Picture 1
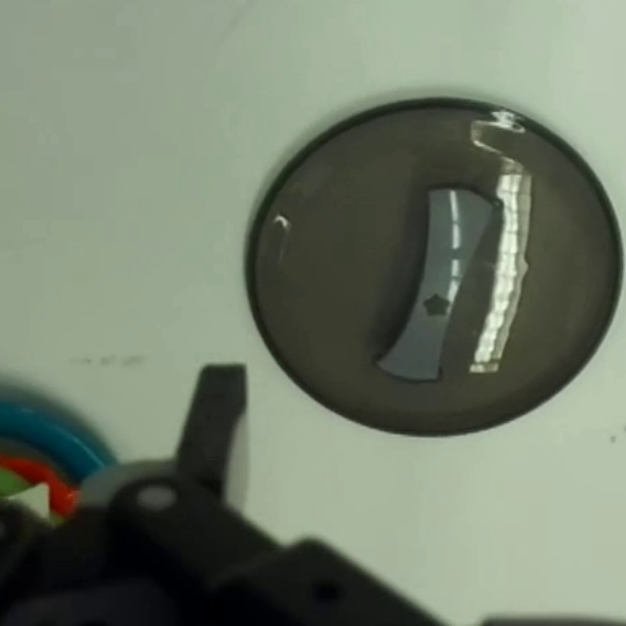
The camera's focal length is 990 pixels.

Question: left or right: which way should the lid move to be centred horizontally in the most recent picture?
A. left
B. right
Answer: A.

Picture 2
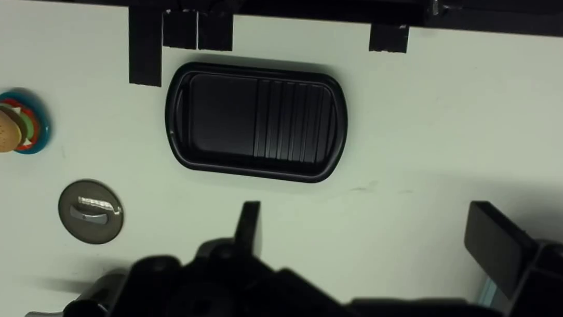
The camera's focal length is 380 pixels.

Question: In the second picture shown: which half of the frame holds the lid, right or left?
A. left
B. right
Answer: A.

